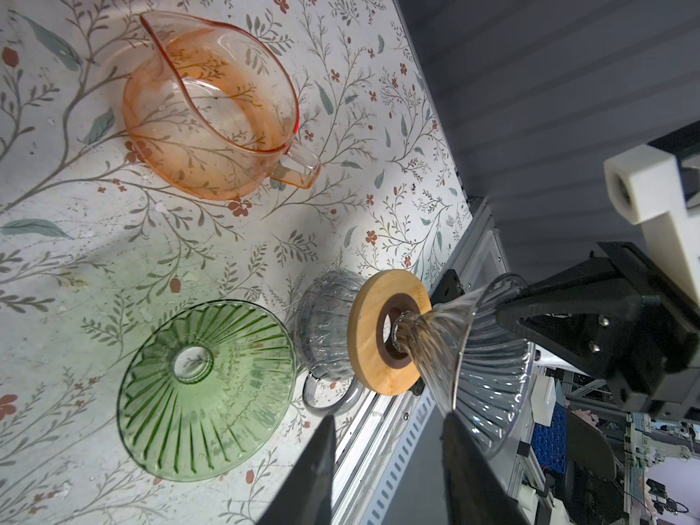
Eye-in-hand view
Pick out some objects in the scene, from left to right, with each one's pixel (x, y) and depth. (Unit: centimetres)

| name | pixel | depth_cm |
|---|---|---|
| green glass coffee dripper | [206, 391] | 22.2 |
| clear ribbed glass cup | [317, 371] | 29.0 |
| wooden ring | [385, 370] | 23.8 |

